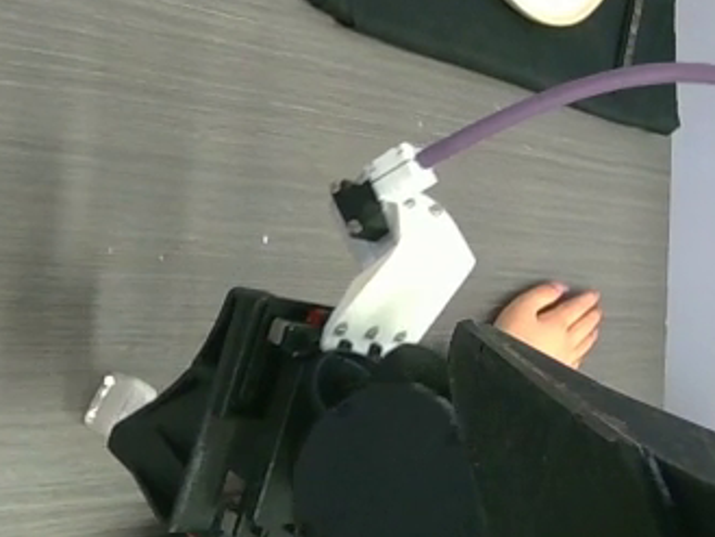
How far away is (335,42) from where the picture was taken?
0.600m

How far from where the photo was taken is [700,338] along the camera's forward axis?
92.2 cm

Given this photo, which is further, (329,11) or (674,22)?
(674,22)

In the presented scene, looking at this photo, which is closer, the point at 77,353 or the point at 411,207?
the point at 411,207

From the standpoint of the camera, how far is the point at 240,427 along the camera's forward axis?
1.087 ft

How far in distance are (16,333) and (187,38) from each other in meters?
0.209

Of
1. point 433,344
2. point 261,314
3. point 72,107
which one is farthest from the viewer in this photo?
point 433,344

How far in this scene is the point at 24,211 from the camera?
17.56 inches

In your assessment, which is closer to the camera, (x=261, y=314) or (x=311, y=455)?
(x=311, y=455)

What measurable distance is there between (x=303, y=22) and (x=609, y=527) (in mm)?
525

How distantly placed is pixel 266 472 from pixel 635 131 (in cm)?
65.8

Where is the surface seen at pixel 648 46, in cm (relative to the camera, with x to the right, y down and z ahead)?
(27.8, -21.6, 86.3)

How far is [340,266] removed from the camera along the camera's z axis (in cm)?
60.7

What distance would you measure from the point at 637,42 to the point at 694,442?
2.686 feet

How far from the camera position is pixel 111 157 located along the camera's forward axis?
481 millimetres

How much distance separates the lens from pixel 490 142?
719mm

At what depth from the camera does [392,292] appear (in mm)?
332

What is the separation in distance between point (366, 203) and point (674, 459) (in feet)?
0.812

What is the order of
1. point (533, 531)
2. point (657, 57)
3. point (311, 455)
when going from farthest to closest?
point (657, 57)
point (311, 455)
point (533, 531)

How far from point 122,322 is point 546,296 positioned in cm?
38.8

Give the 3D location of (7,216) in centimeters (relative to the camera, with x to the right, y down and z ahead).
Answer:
(-18.9, -2.8, 43.9)

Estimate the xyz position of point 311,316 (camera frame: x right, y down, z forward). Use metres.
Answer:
(-0.018, 0.018, 0.335)

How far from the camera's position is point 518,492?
0.404ft
